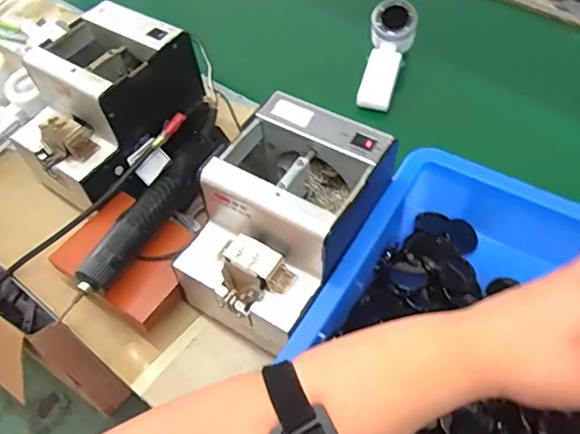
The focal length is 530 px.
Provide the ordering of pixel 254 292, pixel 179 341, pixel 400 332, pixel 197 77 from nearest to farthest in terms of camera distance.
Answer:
pixel 400 332
pixel 254 292
pixel 179 341
pixel 197 77

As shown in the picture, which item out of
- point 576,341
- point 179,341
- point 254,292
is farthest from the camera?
point 179,341

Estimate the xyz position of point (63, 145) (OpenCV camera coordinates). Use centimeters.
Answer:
(-22.9, -7.2, 53.3)

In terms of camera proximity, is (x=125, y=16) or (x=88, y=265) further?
(x=125, y=16)

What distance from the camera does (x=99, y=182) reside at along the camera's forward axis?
0.54 m

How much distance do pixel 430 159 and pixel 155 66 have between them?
0.29m

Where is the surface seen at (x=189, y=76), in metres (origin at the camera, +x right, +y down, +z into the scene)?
(-0.108, -0.150, 0.563)

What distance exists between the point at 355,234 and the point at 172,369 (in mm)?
212

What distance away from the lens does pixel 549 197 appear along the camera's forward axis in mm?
497

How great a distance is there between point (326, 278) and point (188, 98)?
0.26m

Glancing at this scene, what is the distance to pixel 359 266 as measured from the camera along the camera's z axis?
45.1 centimetres

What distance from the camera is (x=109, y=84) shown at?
19.94 inches

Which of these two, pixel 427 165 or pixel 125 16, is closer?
pixel 427 165

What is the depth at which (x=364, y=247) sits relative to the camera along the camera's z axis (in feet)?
1.51

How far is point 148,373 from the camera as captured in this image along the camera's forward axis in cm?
48.8

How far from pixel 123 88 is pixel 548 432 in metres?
0.50

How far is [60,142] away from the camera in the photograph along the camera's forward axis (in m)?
0.54

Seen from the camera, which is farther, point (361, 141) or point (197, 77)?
point (197, 77)

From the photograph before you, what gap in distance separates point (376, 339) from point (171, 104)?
1.150ft

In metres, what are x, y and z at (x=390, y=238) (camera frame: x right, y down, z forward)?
(0.096, 0.021, 0.502)

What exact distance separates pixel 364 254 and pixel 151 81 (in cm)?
27.6

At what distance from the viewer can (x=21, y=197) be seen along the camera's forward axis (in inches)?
24.24

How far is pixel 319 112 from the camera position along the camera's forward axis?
0.47m
